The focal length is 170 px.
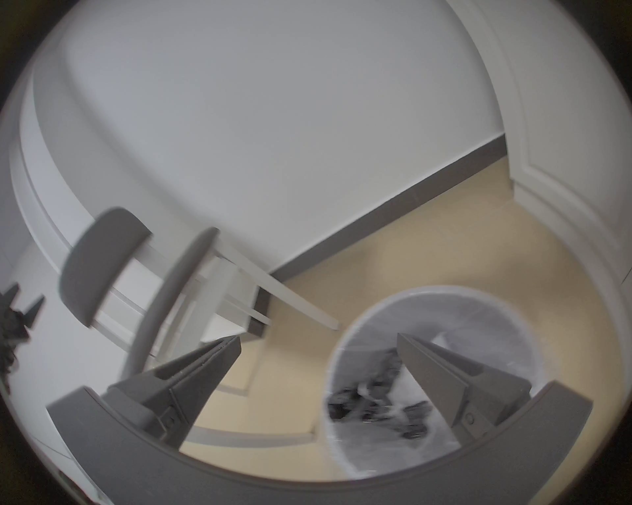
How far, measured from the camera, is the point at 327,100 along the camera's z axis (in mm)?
370

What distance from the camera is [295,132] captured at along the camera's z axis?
43.5 cm

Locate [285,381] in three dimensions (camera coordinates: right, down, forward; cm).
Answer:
(-10.6, 43.1, 48.5)

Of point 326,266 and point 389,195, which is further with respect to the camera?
point 326,266

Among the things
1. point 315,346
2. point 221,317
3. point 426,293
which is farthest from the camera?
point 221,317

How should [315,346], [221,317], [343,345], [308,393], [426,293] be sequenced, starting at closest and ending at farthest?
[426,293] < [343,345] < [308,393] < [315,346] < [221,317]

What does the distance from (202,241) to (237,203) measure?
0.39 meters

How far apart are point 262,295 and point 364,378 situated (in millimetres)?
707

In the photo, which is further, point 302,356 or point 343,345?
point 302,356

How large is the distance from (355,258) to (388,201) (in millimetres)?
247

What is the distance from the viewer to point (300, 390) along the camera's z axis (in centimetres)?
43.1

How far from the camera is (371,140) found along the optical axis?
44.2cm

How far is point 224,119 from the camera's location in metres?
0.39

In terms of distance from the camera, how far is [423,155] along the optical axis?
17.80 inches

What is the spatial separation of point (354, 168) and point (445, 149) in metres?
0.33

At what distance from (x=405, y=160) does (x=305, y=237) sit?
465 mm

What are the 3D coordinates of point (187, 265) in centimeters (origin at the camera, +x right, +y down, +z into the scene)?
(-20.2, 1.9, 22.7)

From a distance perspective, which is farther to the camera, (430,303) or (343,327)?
(343,327)

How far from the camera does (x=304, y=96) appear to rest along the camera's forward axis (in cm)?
36.5

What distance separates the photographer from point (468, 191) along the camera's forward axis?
0.45m

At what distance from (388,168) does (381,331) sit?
499 mm

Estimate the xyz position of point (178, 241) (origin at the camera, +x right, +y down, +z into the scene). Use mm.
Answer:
(-565, -49, 573)

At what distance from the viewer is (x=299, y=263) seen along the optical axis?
782mm
